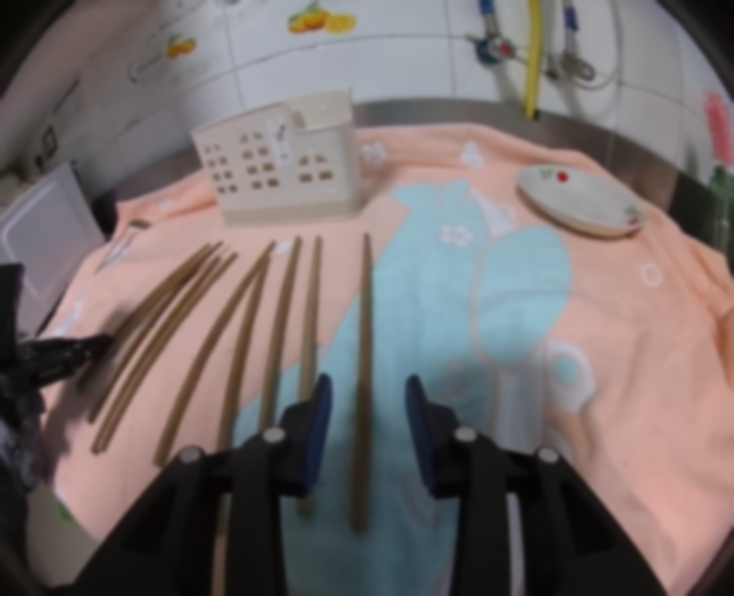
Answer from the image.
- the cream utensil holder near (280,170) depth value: 261 millimeters
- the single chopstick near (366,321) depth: 188 millimeters
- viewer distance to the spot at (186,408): 156 millimeters
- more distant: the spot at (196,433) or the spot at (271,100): the spot at (271,100)
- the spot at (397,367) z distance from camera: 164 millimeters
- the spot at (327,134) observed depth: 229 millimeters
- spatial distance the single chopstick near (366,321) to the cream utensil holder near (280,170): 194 millimeters
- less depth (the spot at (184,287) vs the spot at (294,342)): the spot at (294,342)
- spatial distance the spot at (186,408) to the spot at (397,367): 145 millimeters
